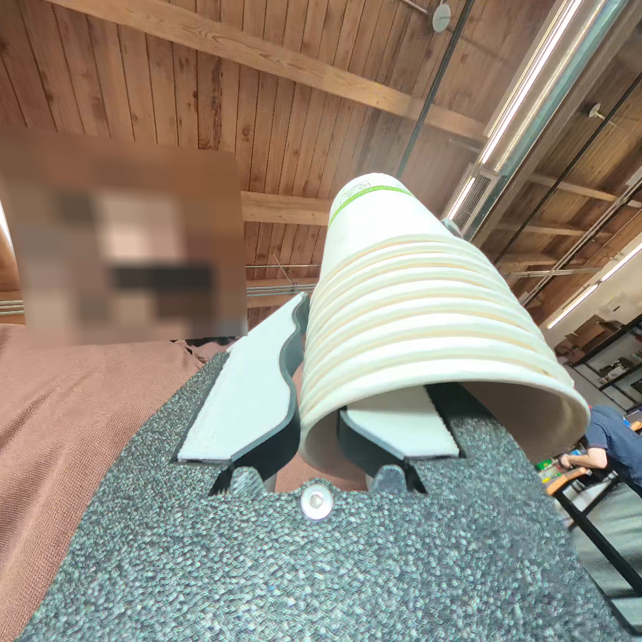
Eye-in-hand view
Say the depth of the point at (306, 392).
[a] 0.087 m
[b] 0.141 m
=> [a] 0.087 m
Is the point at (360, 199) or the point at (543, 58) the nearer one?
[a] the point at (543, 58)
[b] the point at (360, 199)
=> [b] the point at (360, 199)
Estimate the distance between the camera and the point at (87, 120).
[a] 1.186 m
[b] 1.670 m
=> [b] 1.670 m
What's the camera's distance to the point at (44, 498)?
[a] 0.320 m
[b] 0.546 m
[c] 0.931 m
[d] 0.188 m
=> [d] 0.188 m
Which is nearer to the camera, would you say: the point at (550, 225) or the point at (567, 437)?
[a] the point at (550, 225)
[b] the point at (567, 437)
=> [b] the point at (567, 437)
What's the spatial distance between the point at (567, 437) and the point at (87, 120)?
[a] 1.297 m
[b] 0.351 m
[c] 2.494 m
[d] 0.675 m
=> [c] 2.494 m
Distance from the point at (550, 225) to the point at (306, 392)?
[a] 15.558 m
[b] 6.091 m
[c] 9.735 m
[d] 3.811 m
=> [b] 6.091 m
